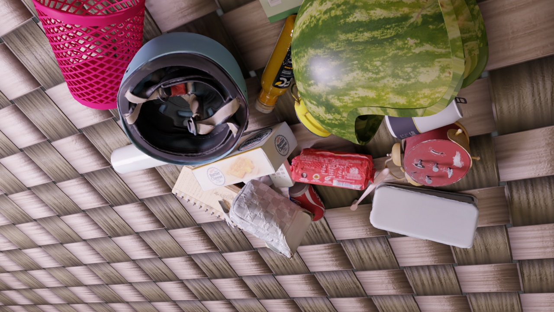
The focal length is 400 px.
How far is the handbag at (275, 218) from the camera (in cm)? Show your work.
Opposite edges: (236, 195), (302, 239)
Physical size: about 17.4 cm
Size in pixels = sqrt((302 - 236)^2 + (239 - 195)^2) = 79 px
Distance from the camera = focal length * physical size / size in pixels = 400 * 17.4 / 79 = 88.1 cm
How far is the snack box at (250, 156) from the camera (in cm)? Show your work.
Opposite edges: (194, 176), (297, 141)
Physical size: about 22.0 cm
Size in pixels = sqrt((297 - 194)^2 + (176 - 141)^2) = 109 px
Distance from the camera = focal length * physical size / size in pixels = 400 * 22.0 / 109 = 80.7 cm
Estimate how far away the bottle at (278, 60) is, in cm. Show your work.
Opposite edges: (296, 14), (256, 108)
Physical size: about 17.9 cm
Size in pixels = sqrt((296 - 256)^2 + (108 - 14)^2) = 102 px
Distance from the camera = focal length * physical size / size in pixels = 400 * 17.9 / 102 = 70.2 cm
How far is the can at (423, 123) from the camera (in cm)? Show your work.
Opposite edges: (386, 124), (466, 103)
Physical size: about 14.2 cm
Size in pixels = sqrt((466 - 386)^2 + (124 - 103)^2) = 83 px
Distance from the camera = focal length * physical size / size in pixels = 400 * 14.2 / 83 = 68.4 cm
